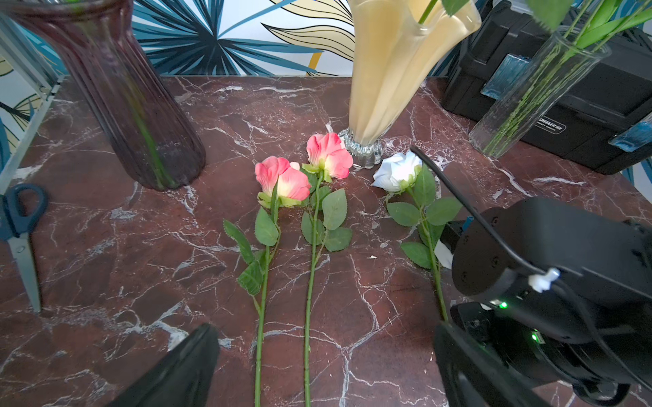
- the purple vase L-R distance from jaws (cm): 20.7 left
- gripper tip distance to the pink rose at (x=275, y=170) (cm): 25.0
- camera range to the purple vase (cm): 28.1
